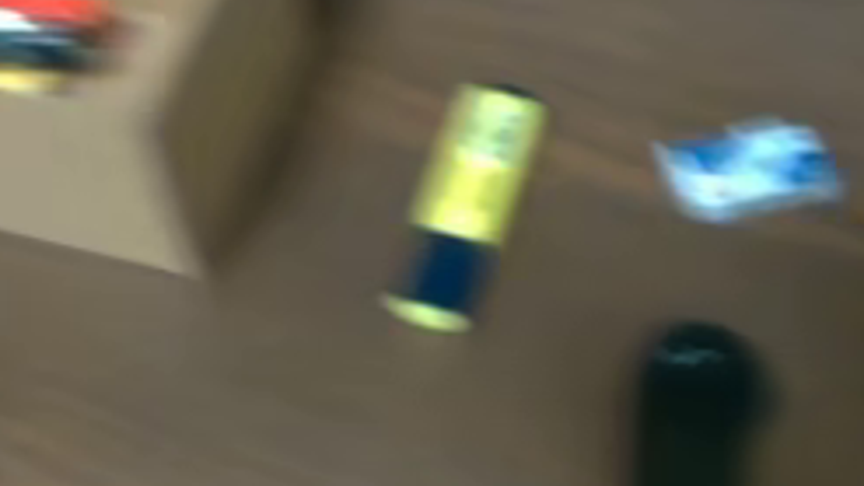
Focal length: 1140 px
> width of the yellow highlighter at [494, 131] in inches? Digits only.
1.4
> How far back from the lens is the yellow highlighter at [494, 131] in inches? Digits only.
18.2
